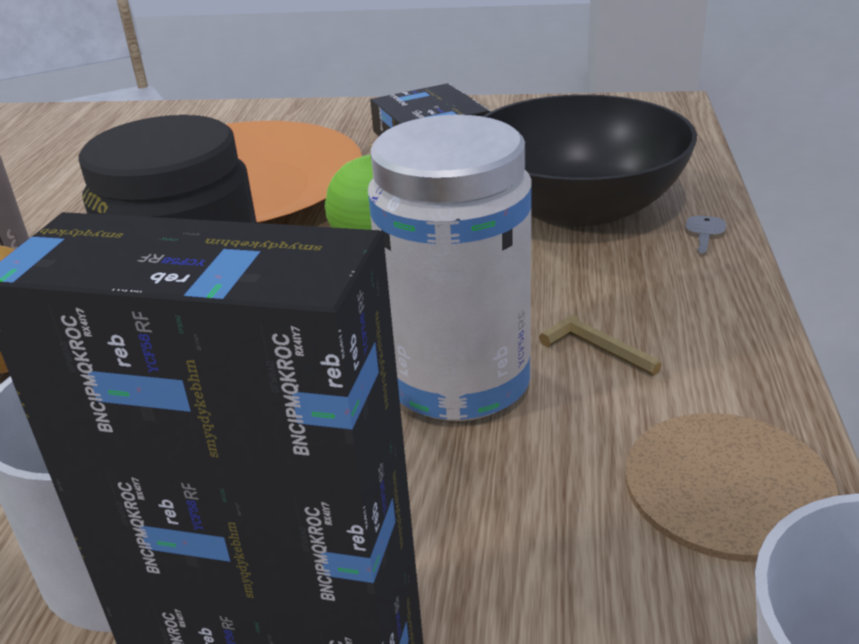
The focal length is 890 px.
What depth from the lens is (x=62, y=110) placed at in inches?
33.25

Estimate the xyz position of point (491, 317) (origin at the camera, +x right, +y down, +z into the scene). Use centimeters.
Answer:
(2.7, -0.2, 39.2)

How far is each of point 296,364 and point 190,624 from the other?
4.48 inches

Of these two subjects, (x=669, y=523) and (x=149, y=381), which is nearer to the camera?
(x=149, y=381)

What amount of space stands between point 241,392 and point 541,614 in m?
0.176

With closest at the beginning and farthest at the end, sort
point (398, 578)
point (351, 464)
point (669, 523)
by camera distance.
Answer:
point (351, 464)
point (398, 578)
point (669, 523)

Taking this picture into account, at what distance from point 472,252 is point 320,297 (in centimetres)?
18.4

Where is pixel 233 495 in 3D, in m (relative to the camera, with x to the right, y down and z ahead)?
(-0.051, 0.045, 0.230)

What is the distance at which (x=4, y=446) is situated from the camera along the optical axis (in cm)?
33.7

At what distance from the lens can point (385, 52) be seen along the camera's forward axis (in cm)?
412.2

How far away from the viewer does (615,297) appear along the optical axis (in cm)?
51.1

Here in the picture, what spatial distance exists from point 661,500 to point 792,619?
99 mm

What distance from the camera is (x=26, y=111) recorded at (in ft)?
2.784

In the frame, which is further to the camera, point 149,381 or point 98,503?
point 98,503

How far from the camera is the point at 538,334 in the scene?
1.588ft

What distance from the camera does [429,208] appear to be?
1.194ft

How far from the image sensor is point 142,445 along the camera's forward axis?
0.227 metres

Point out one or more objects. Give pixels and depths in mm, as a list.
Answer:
- jar [455,261]: 372 mm
- key [705,230]: 565 mm
